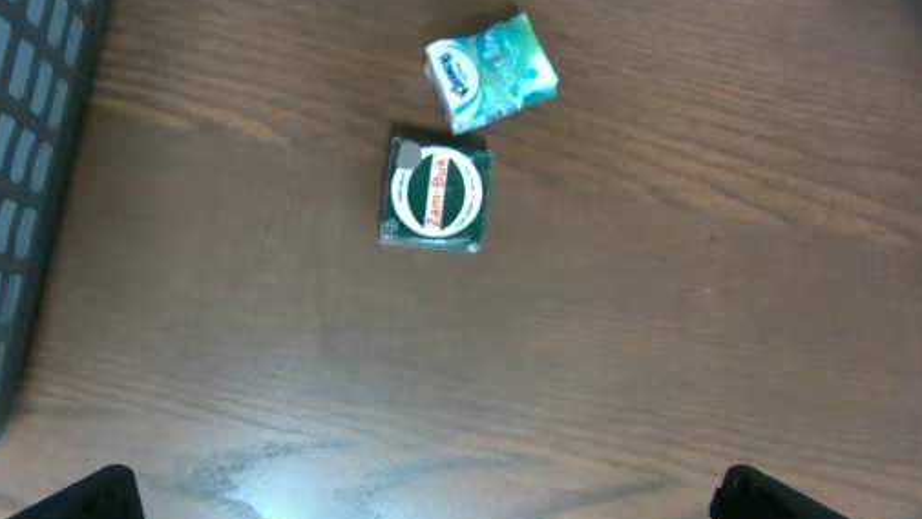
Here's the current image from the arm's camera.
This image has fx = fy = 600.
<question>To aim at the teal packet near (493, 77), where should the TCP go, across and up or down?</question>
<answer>right 4.3 cm, then up 3.1 cm</answer>
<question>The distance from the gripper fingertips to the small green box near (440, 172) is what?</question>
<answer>about 28.8 cm</answer>
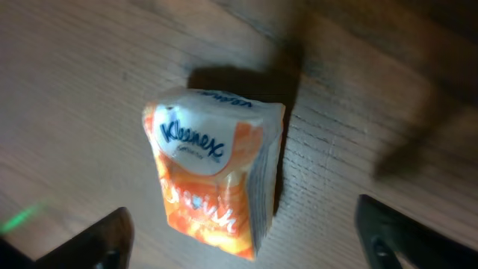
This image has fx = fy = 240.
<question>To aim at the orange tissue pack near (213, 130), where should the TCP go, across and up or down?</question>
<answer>left 0.9 cm, then up 3.4 cm</answer>
